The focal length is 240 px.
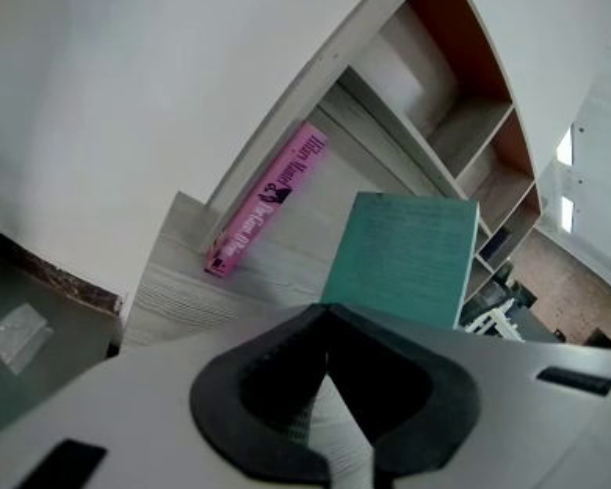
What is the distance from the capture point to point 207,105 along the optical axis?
1.062 ft

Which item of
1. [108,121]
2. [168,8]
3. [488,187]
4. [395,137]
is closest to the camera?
[168,8]

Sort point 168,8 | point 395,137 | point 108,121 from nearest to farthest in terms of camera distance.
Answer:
point 168,8 → point 108,121 → point 395,137

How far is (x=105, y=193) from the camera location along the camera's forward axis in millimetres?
367

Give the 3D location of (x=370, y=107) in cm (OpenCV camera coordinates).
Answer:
(10.7, -22.3, 33.6)

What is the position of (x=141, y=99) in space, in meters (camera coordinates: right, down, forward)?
(-0.266, -0.214, 0.289)

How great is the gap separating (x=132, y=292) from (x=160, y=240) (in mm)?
338

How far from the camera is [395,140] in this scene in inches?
16.54

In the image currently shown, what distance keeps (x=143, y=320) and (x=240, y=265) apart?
0.609 feet

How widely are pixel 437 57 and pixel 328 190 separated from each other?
36.9 centimetres

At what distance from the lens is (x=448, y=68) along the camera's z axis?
1.173ft

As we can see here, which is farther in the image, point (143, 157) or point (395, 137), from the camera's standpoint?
point (395, 137)

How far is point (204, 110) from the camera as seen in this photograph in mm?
327

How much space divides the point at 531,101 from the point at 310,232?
78.5 centimetres

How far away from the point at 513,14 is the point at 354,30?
0.515 m

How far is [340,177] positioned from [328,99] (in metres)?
0.166

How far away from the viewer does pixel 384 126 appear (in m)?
0.385

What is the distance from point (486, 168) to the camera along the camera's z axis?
1.865ft

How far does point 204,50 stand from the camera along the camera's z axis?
26.8cm

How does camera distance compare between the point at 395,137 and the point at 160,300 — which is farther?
the point at 395,137

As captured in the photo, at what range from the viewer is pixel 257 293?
1.210ft

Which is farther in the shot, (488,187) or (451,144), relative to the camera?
(488,187)

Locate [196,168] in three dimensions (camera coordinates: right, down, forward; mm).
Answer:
(-195, -128, 386)
